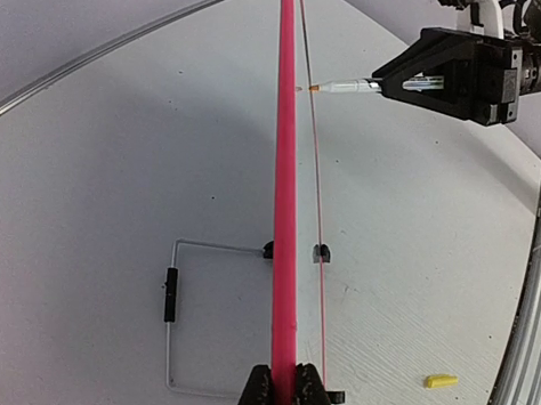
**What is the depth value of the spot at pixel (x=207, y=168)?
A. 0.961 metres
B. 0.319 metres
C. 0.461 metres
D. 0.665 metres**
C. 0.461 metres

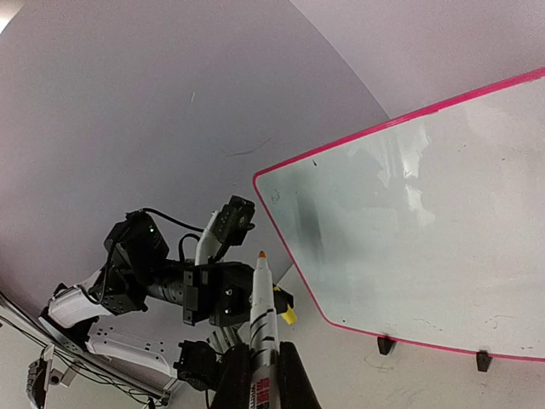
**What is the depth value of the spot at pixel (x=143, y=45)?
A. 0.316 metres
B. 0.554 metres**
B. 0.554 metres

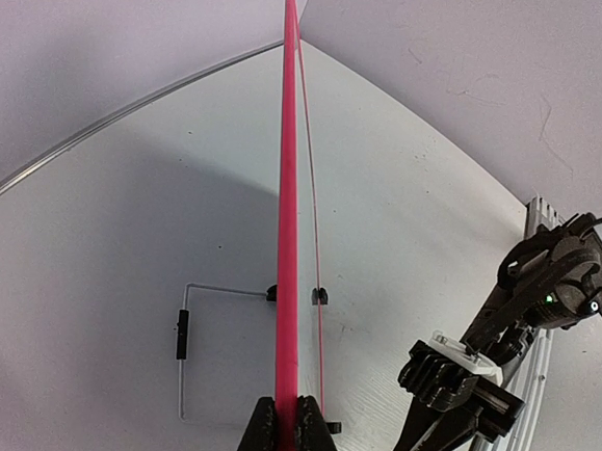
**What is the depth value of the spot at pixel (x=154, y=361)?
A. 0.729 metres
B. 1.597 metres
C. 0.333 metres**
C. 0.333 metres

